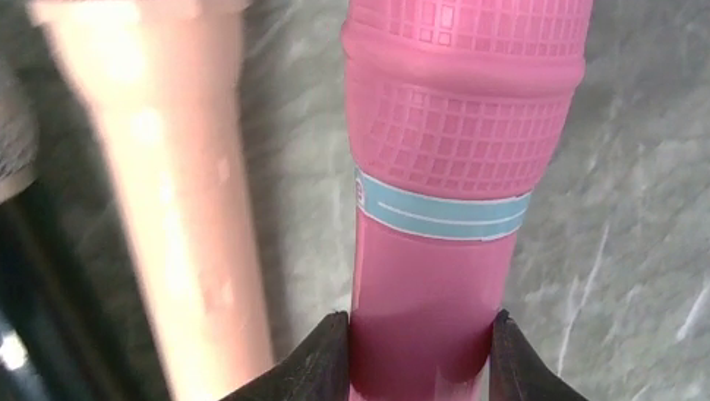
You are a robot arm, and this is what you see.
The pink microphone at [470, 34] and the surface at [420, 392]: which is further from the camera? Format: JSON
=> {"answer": "surface at [420, 392]"}
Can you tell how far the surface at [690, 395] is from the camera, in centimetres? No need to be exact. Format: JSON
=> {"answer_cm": 23}
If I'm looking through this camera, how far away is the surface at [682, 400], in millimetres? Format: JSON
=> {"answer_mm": 231}
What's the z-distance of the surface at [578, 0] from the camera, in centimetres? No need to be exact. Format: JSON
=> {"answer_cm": 10}
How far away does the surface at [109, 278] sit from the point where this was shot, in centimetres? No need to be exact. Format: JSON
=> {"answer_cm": 22}
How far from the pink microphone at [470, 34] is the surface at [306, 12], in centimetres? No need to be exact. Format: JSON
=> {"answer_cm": 10}
